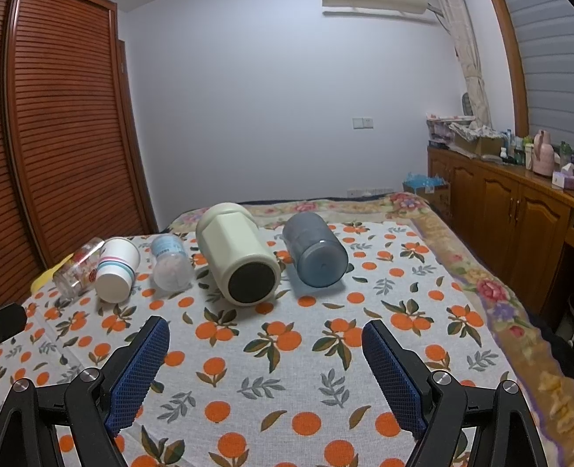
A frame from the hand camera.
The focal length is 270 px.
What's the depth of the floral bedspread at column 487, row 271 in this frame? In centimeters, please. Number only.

71.2

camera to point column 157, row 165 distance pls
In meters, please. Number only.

2.234

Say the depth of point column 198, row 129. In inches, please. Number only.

82.7

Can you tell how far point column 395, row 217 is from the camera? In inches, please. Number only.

48.0

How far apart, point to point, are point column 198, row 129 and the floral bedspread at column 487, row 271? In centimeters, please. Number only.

222.6

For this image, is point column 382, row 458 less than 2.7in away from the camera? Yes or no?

No

